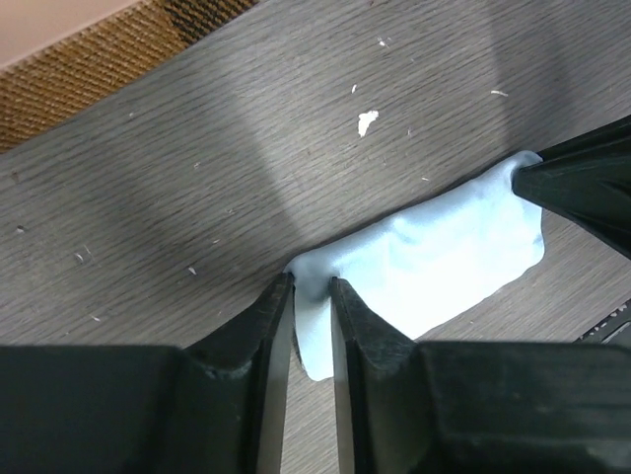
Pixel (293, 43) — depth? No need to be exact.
It's roughly 12 centimetres from the lens.

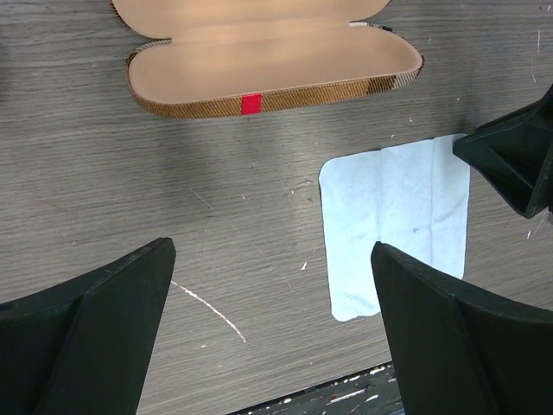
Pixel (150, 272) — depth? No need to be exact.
It's roughly 12 centimetres from the lens.

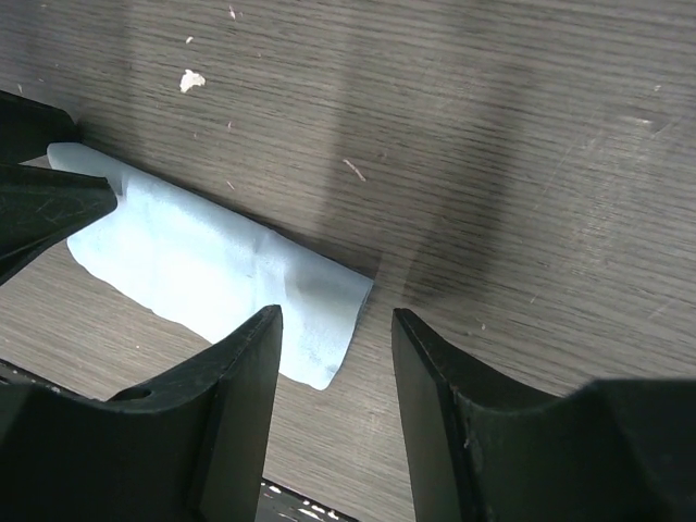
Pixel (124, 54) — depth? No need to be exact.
It's roughly 15 centimetres from the lens.

